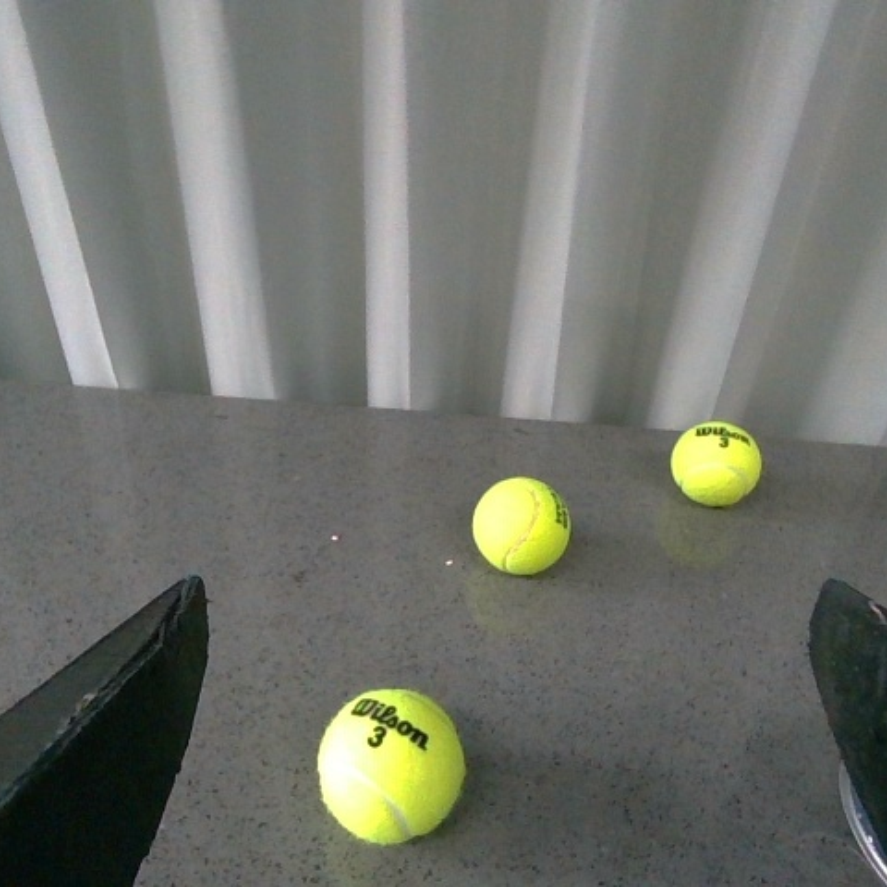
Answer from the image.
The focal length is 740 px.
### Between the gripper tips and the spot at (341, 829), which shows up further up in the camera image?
The gripper tips

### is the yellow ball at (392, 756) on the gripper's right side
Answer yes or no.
No

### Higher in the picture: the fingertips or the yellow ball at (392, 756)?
The fingertips

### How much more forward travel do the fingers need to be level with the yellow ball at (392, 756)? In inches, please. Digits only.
5.3

